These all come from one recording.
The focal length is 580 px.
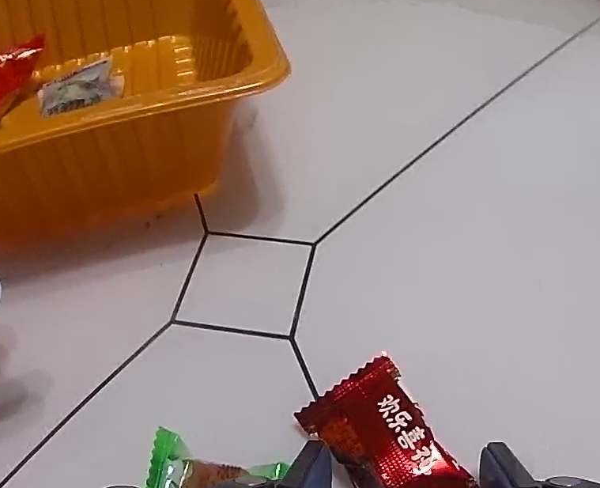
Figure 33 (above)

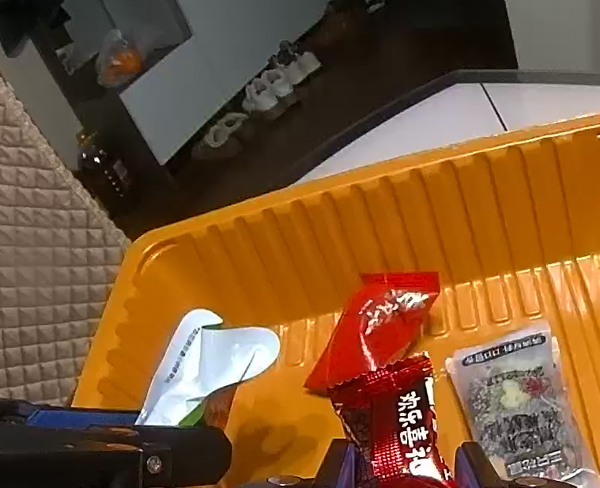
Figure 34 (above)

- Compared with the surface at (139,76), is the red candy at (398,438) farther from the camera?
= nope
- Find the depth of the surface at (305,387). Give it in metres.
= 0.271
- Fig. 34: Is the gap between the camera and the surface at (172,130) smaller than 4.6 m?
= yep
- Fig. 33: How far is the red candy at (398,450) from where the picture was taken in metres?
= 0.137
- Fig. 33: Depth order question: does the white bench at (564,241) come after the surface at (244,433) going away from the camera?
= yep
